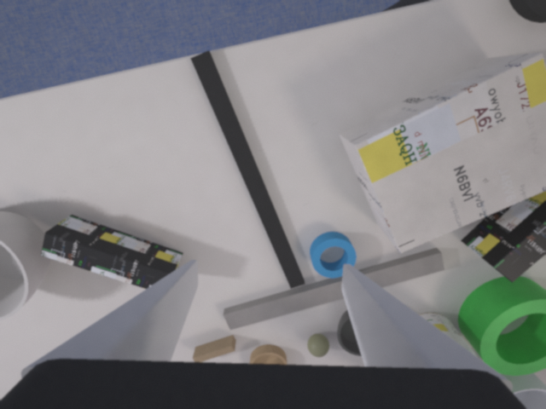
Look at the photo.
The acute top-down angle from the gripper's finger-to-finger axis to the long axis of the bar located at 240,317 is 20°.
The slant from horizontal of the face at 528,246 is 0°.
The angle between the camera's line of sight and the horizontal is 69°.
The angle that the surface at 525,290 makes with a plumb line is 0°.
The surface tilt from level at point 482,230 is 90°.
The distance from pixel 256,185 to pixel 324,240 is 9.8 cm.
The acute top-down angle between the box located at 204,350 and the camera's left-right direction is 21°.
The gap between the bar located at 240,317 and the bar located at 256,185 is 0.6 cm.
